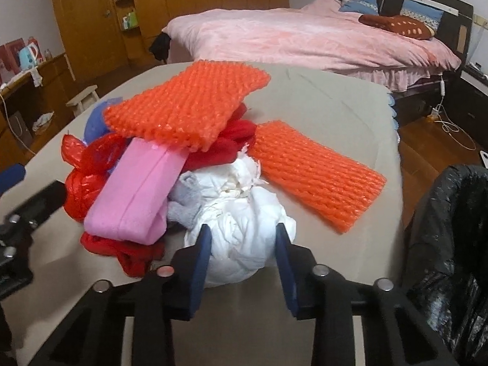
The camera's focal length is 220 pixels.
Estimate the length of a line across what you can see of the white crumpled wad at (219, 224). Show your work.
Actual span ~ 6.2 cm
Opposite edges: (184, 243), (276, 195)
Span in the image = sqrt((276 - 184)**2 + (243 - 195)**2) = 104 px
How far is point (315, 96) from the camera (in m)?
0.30
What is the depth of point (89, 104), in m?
1.51
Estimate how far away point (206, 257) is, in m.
0.10
